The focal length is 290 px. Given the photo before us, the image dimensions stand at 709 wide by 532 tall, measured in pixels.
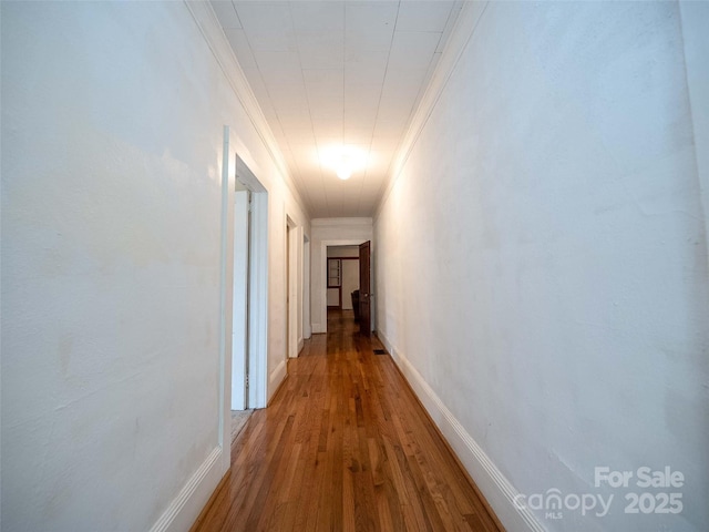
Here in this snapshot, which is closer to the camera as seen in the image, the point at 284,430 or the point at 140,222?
the point at 140,222

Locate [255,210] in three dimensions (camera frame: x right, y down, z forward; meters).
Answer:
(-0.95, -0.54, 2.74)

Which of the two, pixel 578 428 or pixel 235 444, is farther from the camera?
pixel 235 444

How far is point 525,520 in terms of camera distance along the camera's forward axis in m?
1.11

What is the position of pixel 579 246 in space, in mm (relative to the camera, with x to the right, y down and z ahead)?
(673, -58, 854)

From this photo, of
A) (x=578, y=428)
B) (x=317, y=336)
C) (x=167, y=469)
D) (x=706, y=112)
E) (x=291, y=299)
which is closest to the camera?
(x=706, y=112)

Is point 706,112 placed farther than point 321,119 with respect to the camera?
No

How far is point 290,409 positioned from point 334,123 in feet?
8.68

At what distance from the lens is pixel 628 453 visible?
2.39 ft

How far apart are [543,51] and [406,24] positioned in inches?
37.3

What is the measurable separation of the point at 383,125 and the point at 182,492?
2.94 m

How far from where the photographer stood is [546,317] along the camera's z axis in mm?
1006

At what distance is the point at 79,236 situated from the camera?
77 cm

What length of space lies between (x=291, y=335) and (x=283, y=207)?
75.8 inches

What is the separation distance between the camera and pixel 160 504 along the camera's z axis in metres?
1.09

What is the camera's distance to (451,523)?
1321 millimetres

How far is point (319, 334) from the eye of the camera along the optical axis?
20.9 ft

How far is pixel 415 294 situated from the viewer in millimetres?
2887

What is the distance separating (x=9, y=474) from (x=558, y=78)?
1.78 m

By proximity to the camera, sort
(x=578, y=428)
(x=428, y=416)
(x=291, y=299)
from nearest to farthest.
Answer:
(x=578, y=428) → (x=428, y=416) → (x=291, y=299)

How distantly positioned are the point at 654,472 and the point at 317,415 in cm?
220

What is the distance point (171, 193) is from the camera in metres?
1.19

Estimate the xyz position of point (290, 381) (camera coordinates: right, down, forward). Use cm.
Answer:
(-74, 135, 333)
